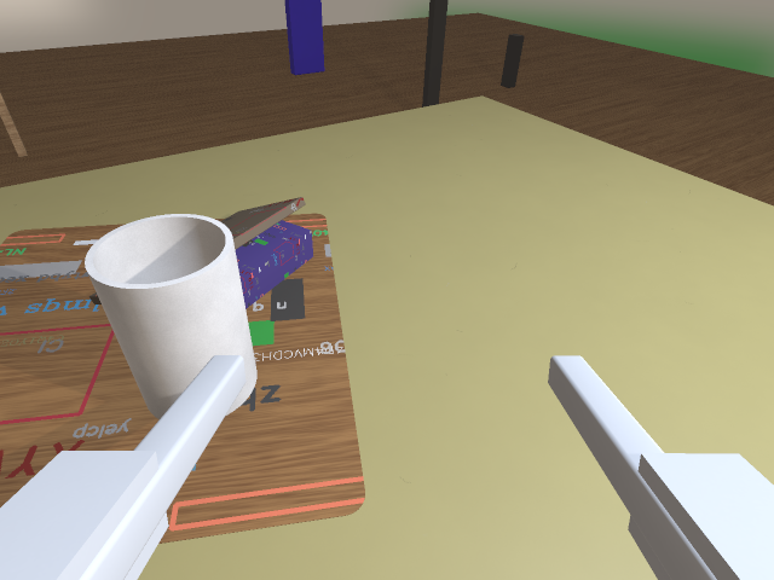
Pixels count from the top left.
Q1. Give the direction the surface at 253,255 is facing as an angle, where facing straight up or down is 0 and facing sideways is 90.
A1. 0°.

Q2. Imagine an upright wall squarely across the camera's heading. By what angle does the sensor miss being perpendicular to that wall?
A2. 52°.

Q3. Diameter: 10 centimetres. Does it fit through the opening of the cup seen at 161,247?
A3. No.

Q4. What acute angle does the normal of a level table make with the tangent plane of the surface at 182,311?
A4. 1°.

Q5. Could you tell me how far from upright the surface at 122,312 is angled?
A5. 1°.

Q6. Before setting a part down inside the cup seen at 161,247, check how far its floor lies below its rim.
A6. 9 centimetres.

